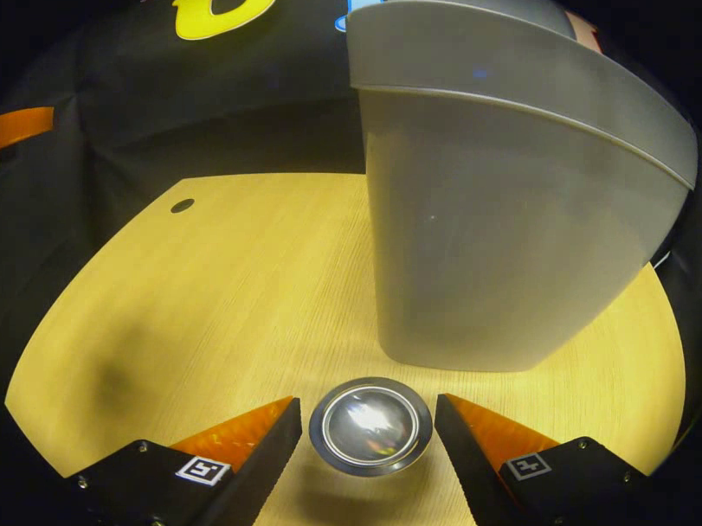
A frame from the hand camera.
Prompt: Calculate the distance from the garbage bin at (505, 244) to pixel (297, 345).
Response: roughly 8.1 inches

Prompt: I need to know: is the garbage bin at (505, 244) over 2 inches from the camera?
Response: yes

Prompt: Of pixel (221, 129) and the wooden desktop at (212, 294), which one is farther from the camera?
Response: pixel (221, 129)

